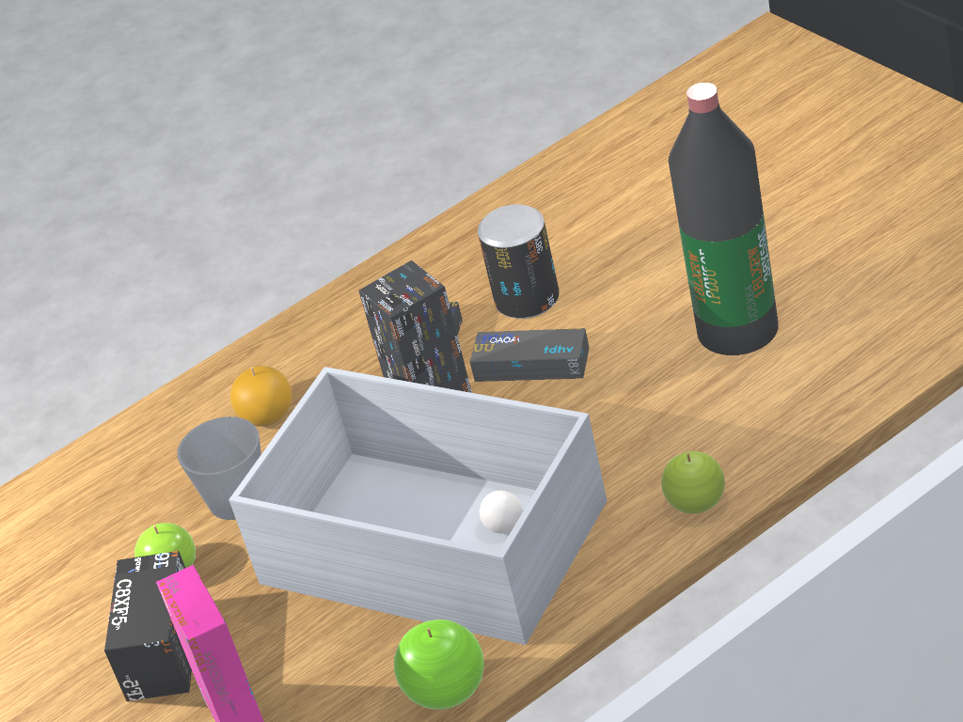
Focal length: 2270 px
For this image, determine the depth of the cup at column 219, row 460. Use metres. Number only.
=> 2.40
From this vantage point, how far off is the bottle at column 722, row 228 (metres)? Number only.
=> 2.31
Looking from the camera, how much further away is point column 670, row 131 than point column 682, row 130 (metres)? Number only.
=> 0.47
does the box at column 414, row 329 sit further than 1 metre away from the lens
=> Yes.
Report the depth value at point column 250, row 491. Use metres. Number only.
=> 2.24
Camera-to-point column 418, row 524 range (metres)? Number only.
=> 2.31
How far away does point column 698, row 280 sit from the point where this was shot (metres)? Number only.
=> 2.37
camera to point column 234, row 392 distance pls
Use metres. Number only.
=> 2.45
